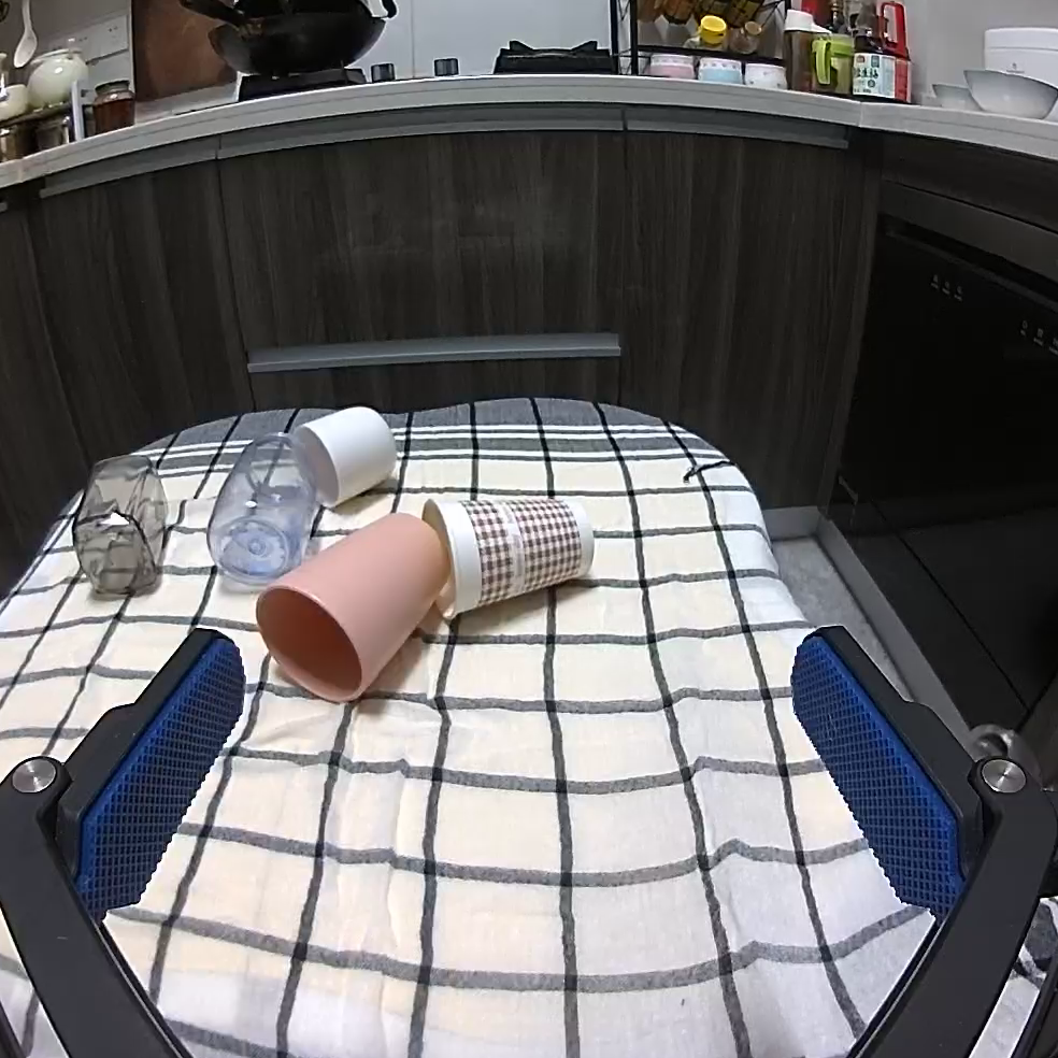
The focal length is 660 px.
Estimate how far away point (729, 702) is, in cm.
32.3
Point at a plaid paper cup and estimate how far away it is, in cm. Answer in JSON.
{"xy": [519, 545], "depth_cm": 37.8}
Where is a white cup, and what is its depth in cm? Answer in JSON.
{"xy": [347, 454], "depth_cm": 48.2}
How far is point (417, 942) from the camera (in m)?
0.209
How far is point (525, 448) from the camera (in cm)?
58.3
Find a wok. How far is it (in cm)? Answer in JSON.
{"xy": [294, 24], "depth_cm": 88.4}
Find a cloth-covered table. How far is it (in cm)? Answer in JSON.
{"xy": [509, 835], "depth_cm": 25.9}
